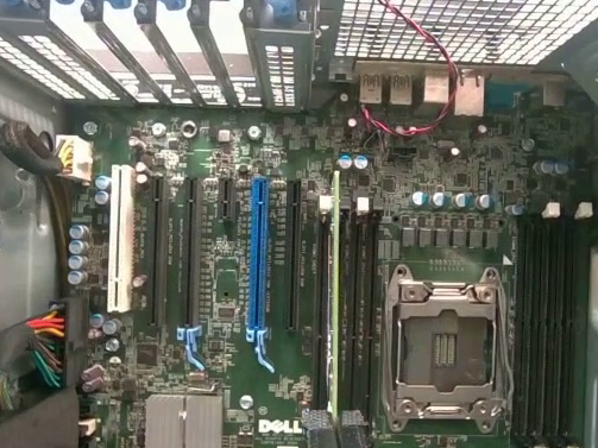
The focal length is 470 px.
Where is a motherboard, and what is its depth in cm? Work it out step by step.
Location: (276, 267)
Edge pixels: (75, 292), (585, 297)
Size in pixels = √((585 - 75)² + (297 - 292)²) = 510 px
Real size ≈ 31.5 cm
Depth = focal length · real size / size in pixels = 470 · 31.5 / 510 = 29.0 cm
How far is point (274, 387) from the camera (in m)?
0.287
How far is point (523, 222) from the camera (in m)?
0.289
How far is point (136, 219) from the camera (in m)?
0.285
